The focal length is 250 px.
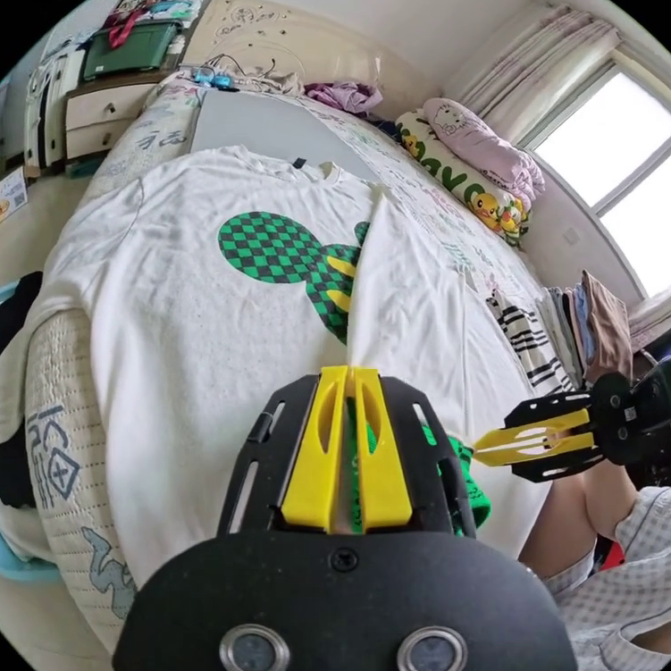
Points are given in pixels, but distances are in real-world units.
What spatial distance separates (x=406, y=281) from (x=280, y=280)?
20.4 cm

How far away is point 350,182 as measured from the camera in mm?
546

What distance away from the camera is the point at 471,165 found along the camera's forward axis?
120.5cm

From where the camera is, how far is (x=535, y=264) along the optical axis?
154.0cm

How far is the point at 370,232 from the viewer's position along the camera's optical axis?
0.42 meters

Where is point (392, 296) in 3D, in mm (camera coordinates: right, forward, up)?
(81, 349, 57)

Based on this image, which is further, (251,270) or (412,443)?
(251,270)

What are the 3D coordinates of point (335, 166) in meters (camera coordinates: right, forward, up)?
(-0.005, 0.534, 0.409)

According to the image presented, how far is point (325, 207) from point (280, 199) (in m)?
0.09

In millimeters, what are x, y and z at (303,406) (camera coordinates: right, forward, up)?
(-13, 95, -27)

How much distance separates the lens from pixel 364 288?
32.8cm

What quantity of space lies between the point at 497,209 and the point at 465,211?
253 millimetres

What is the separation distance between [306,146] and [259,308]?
0.63 meters

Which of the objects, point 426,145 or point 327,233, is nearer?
point 327,233

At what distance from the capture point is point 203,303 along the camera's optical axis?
0.748ft

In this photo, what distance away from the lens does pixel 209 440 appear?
167mm

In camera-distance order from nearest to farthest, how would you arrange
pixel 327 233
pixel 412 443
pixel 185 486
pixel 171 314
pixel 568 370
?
1. pixel 412 443
2. pixel 185 486
3. pixel 171 314
4. pixel 327 233
5. pixel 568 370

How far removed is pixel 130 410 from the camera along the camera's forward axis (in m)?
0.15

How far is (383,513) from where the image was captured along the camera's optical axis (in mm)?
55

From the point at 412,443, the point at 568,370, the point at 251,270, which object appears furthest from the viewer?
the point at 568,370

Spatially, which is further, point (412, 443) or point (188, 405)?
point (188, 405)

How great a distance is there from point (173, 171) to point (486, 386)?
0.62 m

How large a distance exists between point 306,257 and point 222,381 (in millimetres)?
199
